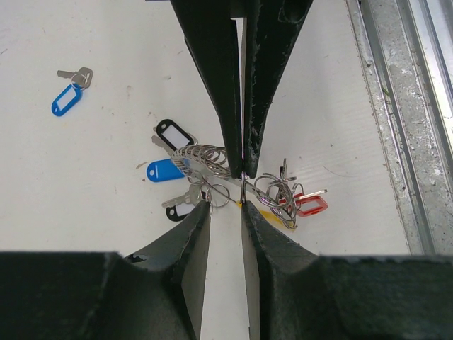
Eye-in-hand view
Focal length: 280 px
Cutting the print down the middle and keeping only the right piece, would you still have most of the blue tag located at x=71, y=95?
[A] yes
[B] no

B

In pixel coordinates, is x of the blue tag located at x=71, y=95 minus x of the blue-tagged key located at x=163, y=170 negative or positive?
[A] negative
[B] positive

A

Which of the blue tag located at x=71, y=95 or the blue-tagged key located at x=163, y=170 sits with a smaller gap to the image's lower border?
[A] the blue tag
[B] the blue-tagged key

B

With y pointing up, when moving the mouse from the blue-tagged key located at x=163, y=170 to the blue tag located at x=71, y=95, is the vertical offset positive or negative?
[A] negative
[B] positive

B

